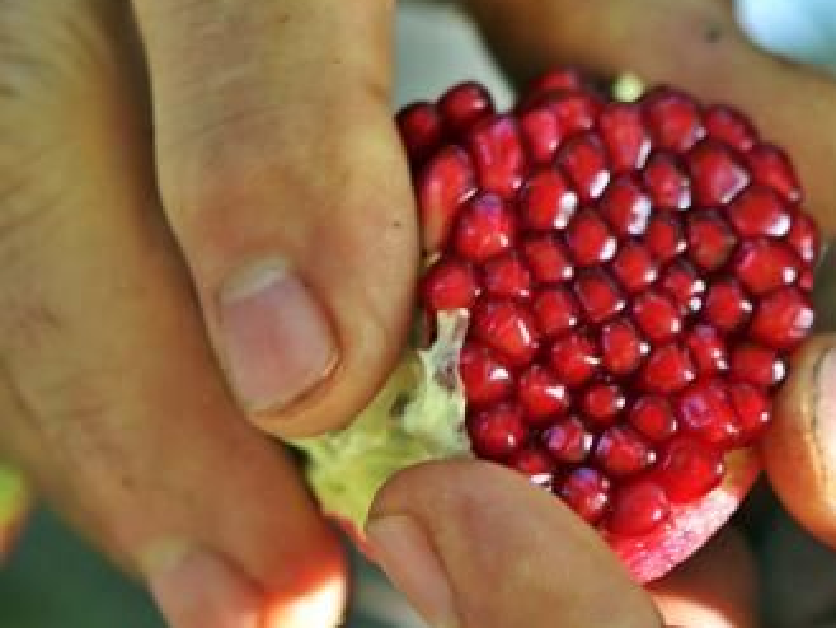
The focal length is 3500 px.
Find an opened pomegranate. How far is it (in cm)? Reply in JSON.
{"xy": [590, 311], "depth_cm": 31.4}
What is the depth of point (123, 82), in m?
0.34
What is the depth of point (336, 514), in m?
0.34
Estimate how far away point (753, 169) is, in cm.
33.0
